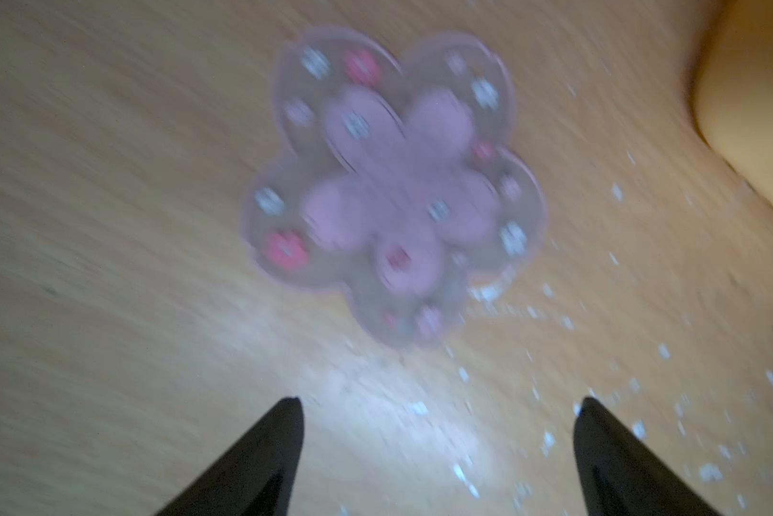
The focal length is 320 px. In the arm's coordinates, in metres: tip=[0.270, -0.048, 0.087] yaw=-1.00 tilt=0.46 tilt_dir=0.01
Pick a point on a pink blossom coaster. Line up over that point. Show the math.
Pink blossom coaster: at (396, 200)
Spot straight below the gripper: (386, 315)
Error right in the picture: about 0.006 m
Error up in the picture: about 0.058 m
Picture right, in the arm's axes = (cos(yaw), sin(yaw)) = (cos(-1.00), sin(-1.00)) = (0.540, -0.841)
Picture up, in the arm's axes = (-sin(yaw), cos(yaw)) = (0.841, 0.540)
Move = error right * picture right + error up * picture up = 0.006 * (0.540, -0.841) + 0.058 * (0.841, 0.540) = (0.052, 0.026) m
Goal = tip + move = (0.270, -0.048) + (0.052, 0.026) = (0.322, -0.022) m
Distance to move = sqrt(0.052^2 + 0.026^2) = 0.058 m
Lined up to begin with (within 0.02 m)? 0.058 >= 0.02, so no
